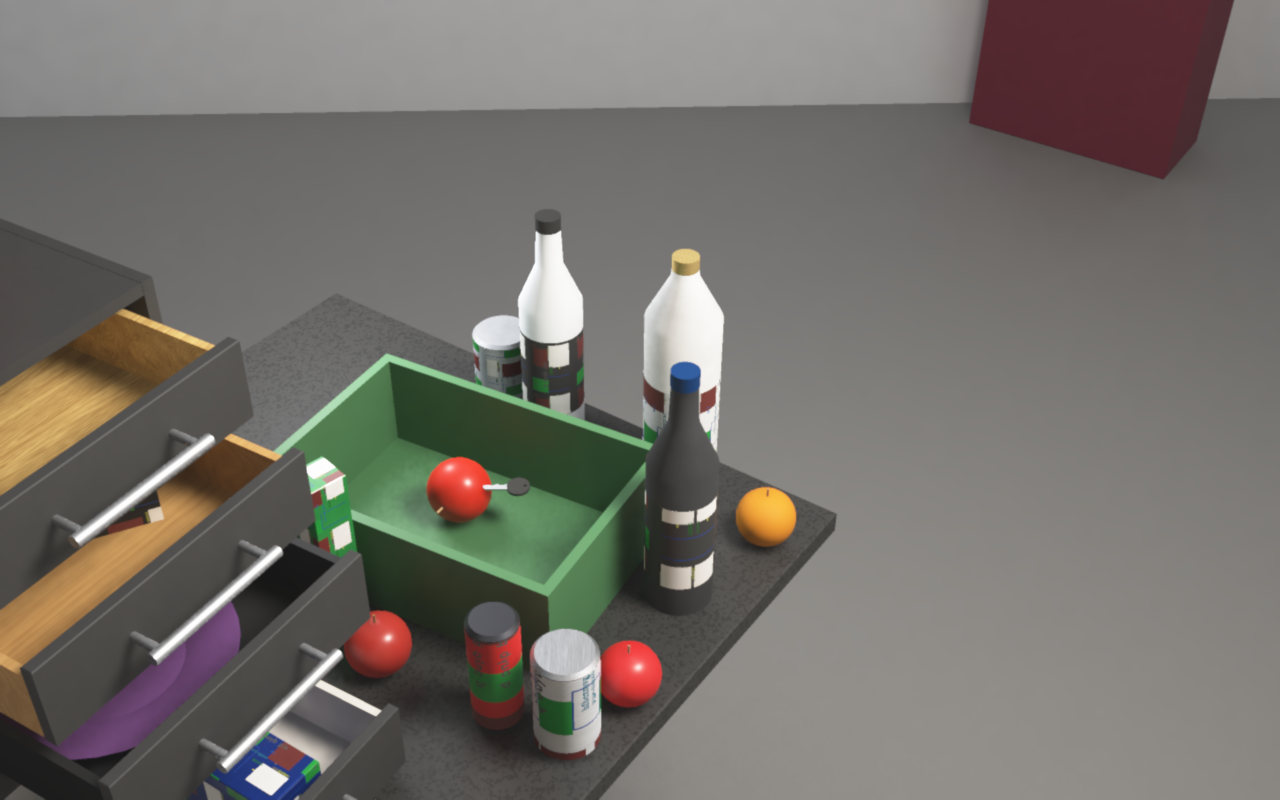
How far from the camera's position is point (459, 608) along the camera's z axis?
150.6cm

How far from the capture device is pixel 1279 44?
14.510 ft

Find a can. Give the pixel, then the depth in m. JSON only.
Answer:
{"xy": [495, 665], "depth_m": 1.381}

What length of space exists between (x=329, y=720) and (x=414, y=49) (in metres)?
3.196

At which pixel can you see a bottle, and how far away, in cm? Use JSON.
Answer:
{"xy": [681, 503], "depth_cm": 147.3}

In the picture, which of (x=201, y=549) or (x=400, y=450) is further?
(x=400, y=450)

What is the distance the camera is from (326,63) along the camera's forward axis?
429.7 cm

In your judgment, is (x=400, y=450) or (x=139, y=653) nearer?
(x=139, y=653)

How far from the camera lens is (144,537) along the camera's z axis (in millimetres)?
1231

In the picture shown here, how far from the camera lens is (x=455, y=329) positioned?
3.480m

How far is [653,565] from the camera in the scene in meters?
1.542

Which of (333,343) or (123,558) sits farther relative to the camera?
(333,343)

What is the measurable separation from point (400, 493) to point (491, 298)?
6.246 ft

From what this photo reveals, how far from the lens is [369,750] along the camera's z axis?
1.325 meters

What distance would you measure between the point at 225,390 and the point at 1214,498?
2404 mm

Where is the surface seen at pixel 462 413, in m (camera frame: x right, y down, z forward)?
(-0.210, 0.016, 1.722)

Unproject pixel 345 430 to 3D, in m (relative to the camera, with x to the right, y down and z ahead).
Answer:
(-0.343, 0.036, 1.693)

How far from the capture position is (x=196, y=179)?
4053 millimetres

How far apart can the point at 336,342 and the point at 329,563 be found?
76.1 cm
